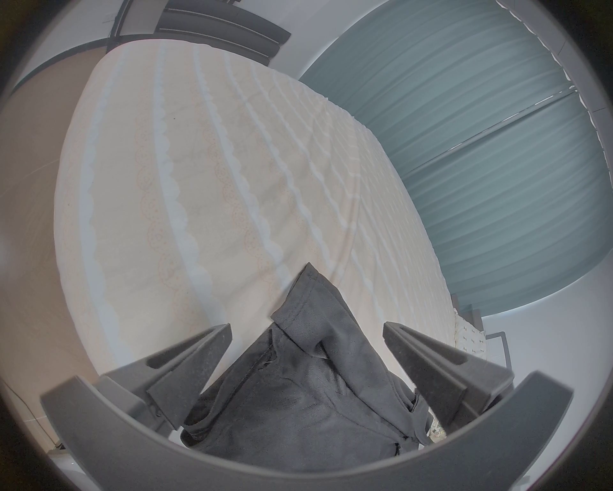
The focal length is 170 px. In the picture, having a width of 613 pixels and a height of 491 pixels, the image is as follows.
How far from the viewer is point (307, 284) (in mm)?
169

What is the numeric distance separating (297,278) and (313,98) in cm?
63.2

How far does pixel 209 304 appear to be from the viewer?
0.11m

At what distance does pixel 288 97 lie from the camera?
0.35m

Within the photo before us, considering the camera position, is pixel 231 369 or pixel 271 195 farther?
pixel 271 195

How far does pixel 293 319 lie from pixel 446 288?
145.7cm

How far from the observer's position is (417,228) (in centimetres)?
80.4

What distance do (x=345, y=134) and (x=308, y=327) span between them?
2.052 ft

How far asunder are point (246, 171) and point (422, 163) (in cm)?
155.8

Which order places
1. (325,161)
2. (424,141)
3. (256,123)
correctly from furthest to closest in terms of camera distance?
(424,141), (325,161), (256,123)

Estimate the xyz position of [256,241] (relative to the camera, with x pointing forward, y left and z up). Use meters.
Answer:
(0.162, 0.049, 0.004)

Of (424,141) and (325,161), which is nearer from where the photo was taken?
(325,161)

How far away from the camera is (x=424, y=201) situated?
1249mm

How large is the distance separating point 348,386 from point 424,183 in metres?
1.59

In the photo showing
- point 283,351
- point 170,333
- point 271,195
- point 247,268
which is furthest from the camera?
point 271,195

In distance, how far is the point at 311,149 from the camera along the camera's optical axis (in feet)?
1.00

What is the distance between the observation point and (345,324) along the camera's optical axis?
15.9 cm

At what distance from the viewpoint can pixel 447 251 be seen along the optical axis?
4.082 ft

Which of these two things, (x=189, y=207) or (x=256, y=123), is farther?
(x=256, y=123)

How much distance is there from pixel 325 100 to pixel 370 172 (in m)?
0.38

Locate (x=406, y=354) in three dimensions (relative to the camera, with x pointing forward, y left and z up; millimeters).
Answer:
(62, -47, -51)

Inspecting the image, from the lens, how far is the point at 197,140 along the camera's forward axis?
0.15 meters

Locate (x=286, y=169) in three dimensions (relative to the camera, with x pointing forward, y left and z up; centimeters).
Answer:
(23.2, 3.0, 11.3)
